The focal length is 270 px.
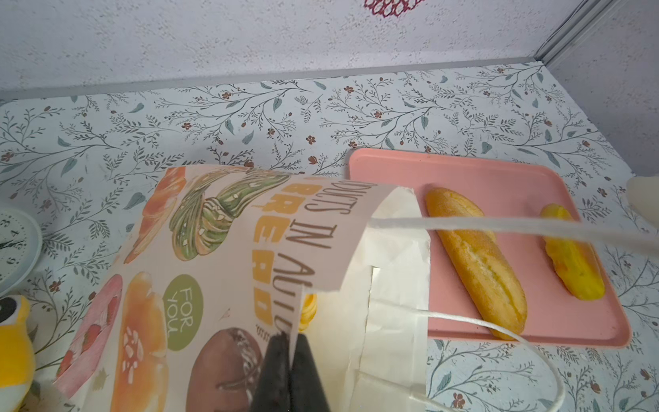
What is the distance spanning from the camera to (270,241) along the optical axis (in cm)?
11.6

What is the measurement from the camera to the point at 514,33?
26.63 inches

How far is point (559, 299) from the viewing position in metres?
0.44

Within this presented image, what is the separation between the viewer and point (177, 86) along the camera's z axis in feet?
1.47

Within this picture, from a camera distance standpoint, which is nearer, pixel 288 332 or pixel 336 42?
pixel 288 332

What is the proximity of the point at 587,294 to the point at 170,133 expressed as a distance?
0.64 metres

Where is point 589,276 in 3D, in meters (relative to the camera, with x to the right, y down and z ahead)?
(0.342, 0.087, 0.424)

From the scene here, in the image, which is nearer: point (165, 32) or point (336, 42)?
point (165, 32)

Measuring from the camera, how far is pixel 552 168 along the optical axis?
564mm

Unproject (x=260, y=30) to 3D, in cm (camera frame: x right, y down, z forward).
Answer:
(-12.7, -29.7, 46.1)

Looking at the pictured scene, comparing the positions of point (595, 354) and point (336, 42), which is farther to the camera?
point (336, 42)

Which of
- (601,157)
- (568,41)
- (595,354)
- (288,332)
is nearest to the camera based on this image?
(288,332)

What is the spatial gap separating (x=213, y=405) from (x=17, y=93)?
0.62m

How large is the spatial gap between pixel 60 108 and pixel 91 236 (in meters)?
0.24

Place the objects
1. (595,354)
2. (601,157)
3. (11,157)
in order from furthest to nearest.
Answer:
(601,157)
(595,354)
(11,157)

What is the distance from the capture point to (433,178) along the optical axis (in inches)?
19.06

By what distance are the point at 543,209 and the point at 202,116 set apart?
1.911 feet

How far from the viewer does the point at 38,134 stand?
0.35 m

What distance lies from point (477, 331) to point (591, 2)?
70.7 cm

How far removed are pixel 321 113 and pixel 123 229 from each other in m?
0.37

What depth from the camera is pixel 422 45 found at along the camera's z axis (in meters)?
0.61

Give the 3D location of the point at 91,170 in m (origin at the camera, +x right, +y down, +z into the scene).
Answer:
(-0.358, -0.050, 0.351)

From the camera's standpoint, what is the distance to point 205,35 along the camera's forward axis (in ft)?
1.43
